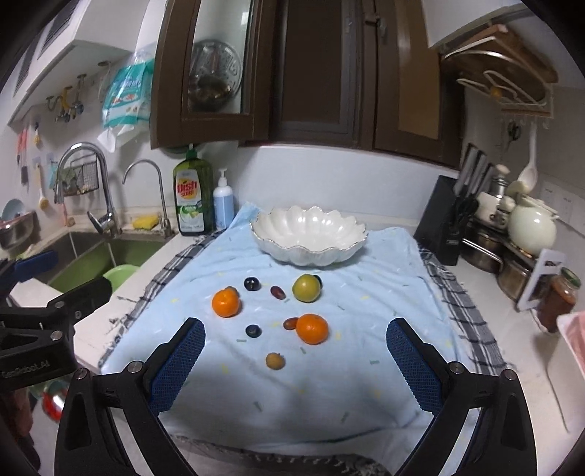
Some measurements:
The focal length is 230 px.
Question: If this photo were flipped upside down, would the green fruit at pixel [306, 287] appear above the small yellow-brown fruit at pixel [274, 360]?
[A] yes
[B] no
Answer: [B] no

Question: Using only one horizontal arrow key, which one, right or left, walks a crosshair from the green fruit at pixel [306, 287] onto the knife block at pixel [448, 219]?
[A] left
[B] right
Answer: [B] right

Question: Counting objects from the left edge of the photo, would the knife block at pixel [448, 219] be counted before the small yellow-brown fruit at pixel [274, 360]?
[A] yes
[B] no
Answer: [B] no

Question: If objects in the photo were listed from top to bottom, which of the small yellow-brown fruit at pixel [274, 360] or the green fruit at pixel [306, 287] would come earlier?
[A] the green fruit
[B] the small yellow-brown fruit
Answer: [A] the green fruit

